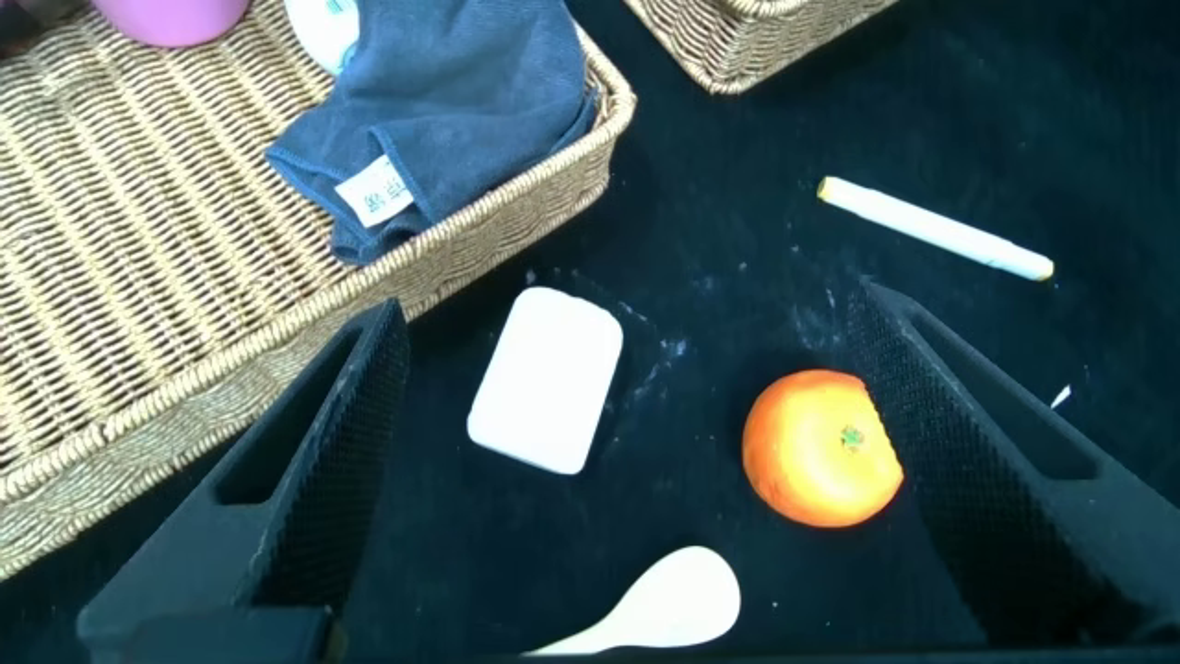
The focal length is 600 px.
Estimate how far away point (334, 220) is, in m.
0.32
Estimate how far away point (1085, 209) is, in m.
0.41
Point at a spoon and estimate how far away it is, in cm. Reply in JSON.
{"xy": [677, 607], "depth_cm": 27.5}
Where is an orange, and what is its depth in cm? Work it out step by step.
Pixel: (821, 463)
Endpoints: (783, 378), (848, 525)
Size in pixels = √((848 − 783)² + (525 − 378)²) = 161 px
Actual size ≈ 7.1 cm
Depth = focal length × actual size / size in pixels = 600 × 7.1 / 161 = 26.5 cm
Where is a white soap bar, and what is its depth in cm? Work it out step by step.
Pixel: (535, 415)
Endpoints: (520, 460), (574, 297)
Size in pixels = √((574 − 520)² + (460 − 297)²) = 172 px
Actual size ≈ 8.5 cm
Depth = focal length × actual size / size in pixels = 600 × 8.5 / 172 = 29.7 cm
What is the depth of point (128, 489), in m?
0.26
